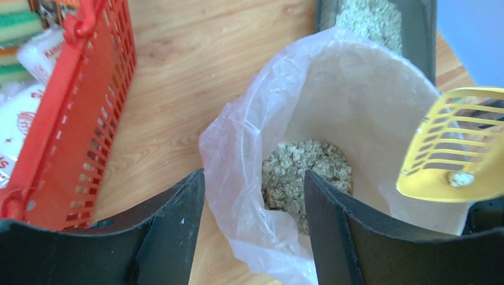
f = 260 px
- Direction check: does moving the bag near column 336, row 92 to the slotted scoop near column 452, row 169 mean going left or right in the image? Answer in JSON.
- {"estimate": "right"}
- Is the slotted scoop near column 452, row 169 positioned nearer to the camera than the bag near column 336, row 92, or farther away from it? Answer with closer or farther. Answer in JSON.
- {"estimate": "closer"}
- which way does the slotted scoop near column 452, row 169 move in the image to get to the bag near column 336, row 92, up or down? Answer in JSON.
- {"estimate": "up"}
